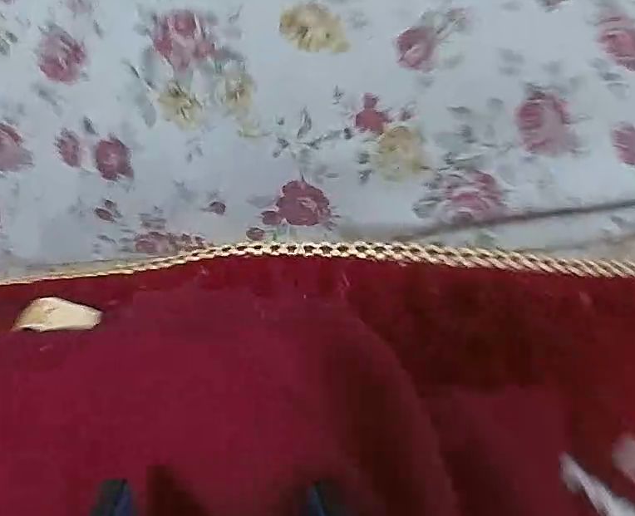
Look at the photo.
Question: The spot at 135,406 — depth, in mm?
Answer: 133 mm.

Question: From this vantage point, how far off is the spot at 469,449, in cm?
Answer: 13.4 cm.

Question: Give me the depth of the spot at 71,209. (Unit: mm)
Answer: 246 mm.

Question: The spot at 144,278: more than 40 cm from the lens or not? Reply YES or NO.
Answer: NO.

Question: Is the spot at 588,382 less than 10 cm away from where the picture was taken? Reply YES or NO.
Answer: NO.

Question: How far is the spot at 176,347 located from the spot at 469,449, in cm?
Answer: 9.2 cm.

